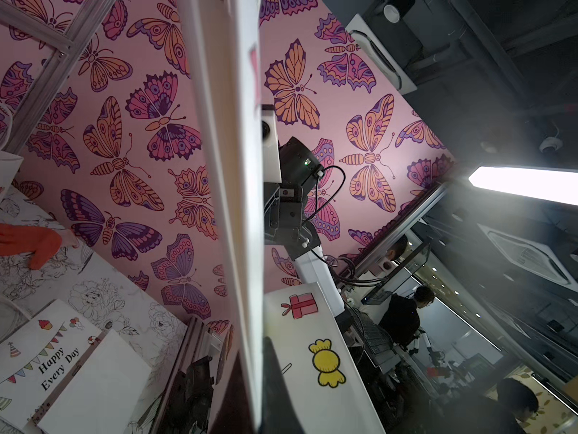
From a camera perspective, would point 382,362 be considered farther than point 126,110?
Yes

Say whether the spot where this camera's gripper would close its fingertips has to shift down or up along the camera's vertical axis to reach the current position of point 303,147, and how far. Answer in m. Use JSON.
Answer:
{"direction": "up", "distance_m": 0.142}

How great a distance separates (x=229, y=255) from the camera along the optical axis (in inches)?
2.41

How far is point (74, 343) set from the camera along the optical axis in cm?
46.0

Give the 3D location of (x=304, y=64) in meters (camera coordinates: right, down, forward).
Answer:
(0.036, -0.386, 0.663)

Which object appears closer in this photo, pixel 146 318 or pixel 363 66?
pixel 146 318

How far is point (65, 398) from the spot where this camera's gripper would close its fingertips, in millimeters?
543

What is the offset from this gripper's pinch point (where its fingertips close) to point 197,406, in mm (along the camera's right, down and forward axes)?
(-173, 307, 380)

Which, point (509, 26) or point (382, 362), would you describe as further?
point (509, 26)

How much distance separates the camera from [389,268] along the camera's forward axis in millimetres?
783

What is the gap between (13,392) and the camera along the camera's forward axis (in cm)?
34.4

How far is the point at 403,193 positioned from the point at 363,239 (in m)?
0.174

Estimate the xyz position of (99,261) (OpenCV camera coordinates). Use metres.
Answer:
(-0.552, 0.122, 0.644)

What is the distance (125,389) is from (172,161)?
52.9 centimetres

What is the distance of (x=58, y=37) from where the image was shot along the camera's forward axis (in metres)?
0.508

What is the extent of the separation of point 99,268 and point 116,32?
1.959ft

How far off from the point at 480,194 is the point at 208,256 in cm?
75.4

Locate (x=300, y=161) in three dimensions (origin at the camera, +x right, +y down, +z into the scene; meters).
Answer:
(0.013, -0.074, 0.347)

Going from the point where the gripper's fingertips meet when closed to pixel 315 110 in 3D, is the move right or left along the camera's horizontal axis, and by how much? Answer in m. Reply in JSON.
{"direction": "right", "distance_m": 0.082}

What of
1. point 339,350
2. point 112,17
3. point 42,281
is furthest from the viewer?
point 112,17

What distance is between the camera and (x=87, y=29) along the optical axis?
0.551 metres

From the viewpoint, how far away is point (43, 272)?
1.647 ft

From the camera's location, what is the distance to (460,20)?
1693 mm

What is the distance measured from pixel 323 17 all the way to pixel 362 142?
321 millimetres

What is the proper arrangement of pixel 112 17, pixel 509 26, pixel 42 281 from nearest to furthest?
pixel 42 281, pixel 112 17, pixel 509 26

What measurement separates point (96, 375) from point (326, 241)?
0.645m

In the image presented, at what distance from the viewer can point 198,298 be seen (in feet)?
2.560
